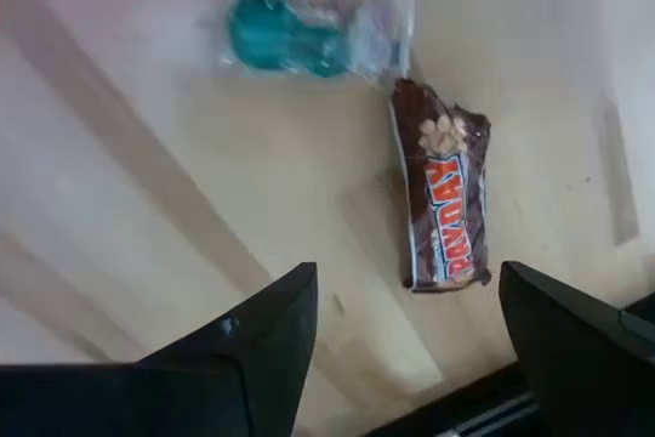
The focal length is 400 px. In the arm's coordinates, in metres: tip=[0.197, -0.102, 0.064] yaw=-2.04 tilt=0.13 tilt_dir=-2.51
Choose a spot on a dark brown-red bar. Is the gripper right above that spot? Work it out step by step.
Dark brown-red bar: pixel (444, 220)
Spot straight below the gripper: (386, 190)
Offset right in the picture ~ 0.021 m
Offset up in the picture ~ -0.005 m
Picture right, in the arm's axes = (cos(yaw), sin(yaw)) = (cos(-2.04), sin(-2.04)) = (-0.452, -0.892)
Picture up, in the arm's axes = (-sin(yaw), cos(yaw)) = (0.892, -0.452)
Move = offset right * picture right + offset up * picture up = 0.021 * (-0.452, -0.892) + (-0.005) * (0.892, -0.452) = (-0.014, -0.016) m
New position = tip + move = (0.197, -0.102) + (-0.014, -0.016) = (0.183, -0.118) m
Length of the move = sqrt((-0.014)**2 + (-0.016)**2) = 0.021 m
Lined up (within 0.02 m)? 0.021 >= 0.02, so no
